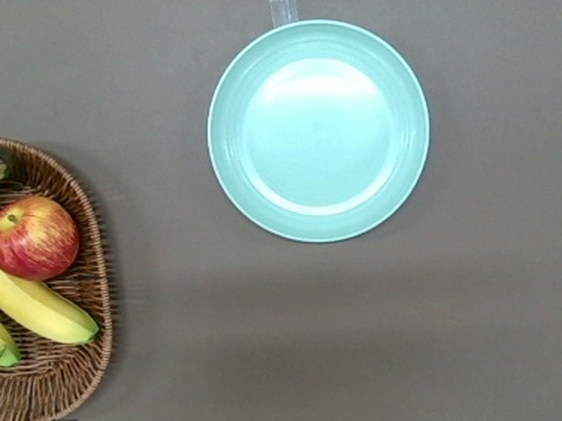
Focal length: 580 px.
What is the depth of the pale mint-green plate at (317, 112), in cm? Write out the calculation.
Physical size ≈ 19.6 cm
Edges: (318, 21), (318, 241)
Size in pixels = 241 - 21 = 220 px
Depth = focal length · physical size / size in pixels = 580 · 19.6 / 220 = 51.7 cm
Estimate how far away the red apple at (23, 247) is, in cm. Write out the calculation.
Physical size ≈ 7.3 cm
Edges: (2, 269), (64, 208)
Size in pixels = √((64 - 2)² + (269 - 208)²) = 87 px
Depth = focal length · physical size / size in pixels = 580 · 7.3 / 87 = 48.7 cm
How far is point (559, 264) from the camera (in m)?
0.547
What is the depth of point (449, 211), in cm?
54.6
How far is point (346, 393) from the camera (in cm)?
57.1
